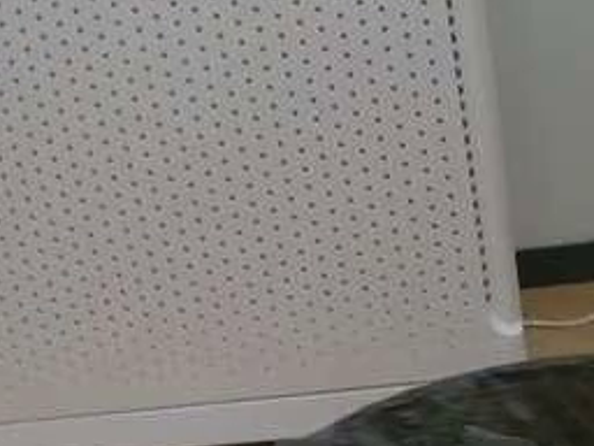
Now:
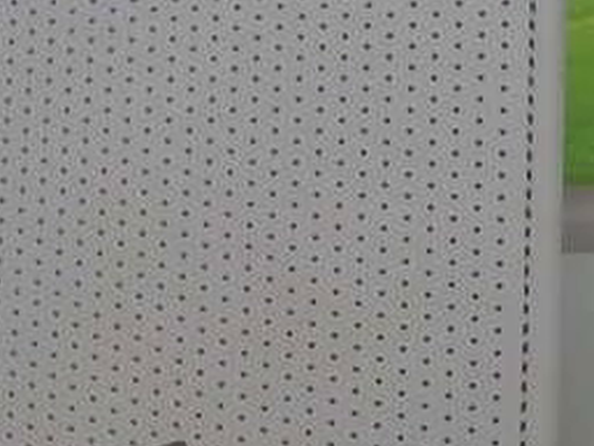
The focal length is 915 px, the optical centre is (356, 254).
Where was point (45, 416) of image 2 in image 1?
out of view
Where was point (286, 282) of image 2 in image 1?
out of view
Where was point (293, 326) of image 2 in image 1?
out of view
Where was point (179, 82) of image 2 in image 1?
out of view
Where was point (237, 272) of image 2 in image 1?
out of view
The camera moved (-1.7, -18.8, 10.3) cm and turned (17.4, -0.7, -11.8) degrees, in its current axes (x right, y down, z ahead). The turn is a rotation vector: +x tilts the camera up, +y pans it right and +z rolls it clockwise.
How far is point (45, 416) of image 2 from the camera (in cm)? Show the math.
Match in image 1: out of view, so can't triangulate
Depth by eye ~ 70.5 cm
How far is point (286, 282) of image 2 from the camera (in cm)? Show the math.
Match in image 1: out of view, so can't triangulate
Depth by eye ~ 68.0 cm
